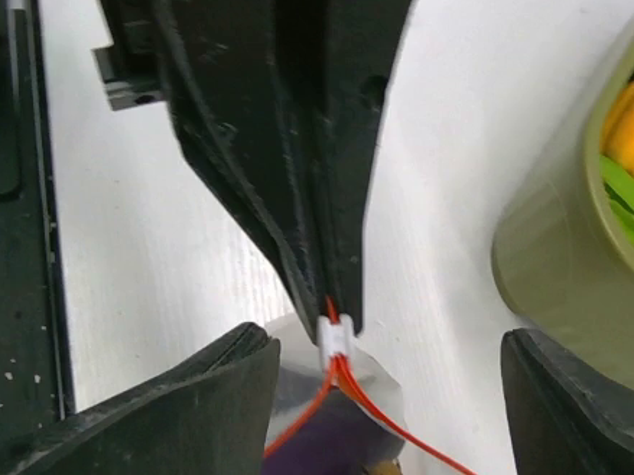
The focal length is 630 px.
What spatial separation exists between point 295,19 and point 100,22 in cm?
37.5

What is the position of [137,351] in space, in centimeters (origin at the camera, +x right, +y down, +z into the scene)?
(-11.0, 7.1, 40.2)

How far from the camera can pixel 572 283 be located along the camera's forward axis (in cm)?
35.3

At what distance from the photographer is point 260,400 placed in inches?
5.56

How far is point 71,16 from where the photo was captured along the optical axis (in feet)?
1.53

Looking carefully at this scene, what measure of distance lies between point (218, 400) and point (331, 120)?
2.85 inches

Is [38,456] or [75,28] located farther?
[75,28]

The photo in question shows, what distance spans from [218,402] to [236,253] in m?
0.33

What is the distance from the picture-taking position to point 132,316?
40.9 cm

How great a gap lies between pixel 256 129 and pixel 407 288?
31.7cm

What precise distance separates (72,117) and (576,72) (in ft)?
1.35

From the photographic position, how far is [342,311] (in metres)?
0.18

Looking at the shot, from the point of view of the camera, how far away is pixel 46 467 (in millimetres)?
68

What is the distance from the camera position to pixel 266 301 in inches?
16.76

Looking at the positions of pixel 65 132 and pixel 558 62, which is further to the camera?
pixel 558 62

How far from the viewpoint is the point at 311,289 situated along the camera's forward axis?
0.17 meters

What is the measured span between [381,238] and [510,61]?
0.687ft

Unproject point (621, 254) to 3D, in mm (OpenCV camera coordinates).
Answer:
(152, 8, 293)

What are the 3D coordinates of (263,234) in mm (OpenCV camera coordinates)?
(-15, -1, 193)

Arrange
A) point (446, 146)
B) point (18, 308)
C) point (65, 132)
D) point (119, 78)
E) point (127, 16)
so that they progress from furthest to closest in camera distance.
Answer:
point (446, 146) > point (65, 132) > point (18, 308) > point (119, 78) > point (127, 16)

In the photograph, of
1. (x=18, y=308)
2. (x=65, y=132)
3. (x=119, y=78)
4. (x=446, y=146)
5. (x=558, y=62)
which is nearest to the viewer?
(x=119, y=78)

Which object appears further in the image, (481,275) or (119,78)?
(481,275)

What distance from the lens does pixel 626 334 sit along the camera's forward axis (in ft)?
1.15
